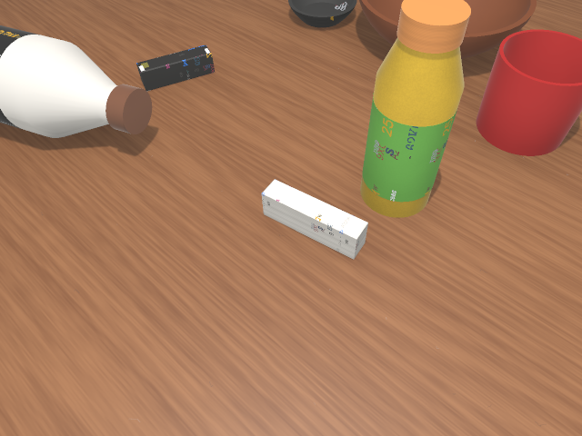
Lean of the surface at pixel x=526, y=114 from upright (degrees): 2 degrees
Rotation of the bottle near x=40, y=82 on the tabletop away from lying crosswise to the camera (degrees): 23 degrees
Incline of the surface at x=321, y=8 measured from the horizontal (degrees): 0 degrees
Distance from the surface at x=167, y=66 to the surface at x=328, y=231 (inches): 7.9 inches
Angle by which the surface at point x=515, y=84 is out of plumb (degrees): 1 degree
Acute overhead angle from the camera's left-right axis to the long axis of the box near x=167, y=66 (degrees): 25 degrees
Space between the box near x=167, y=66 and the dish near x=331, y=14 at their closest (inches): 3.6 inches
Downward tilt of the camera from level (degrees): 51 degrees
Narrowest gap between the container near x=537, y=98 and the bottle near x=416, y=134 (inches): 2.4 inches
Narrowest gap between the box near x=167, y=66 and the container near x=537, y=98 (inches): 8.2 inches
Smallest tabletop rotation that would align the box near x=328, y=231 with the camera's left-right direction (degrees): 33 degrees
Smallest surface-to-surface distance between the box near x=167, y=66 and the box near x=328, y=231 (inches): 5.9 inches
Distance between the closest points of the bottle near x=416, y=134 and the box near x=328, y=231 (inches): 1.0 inches
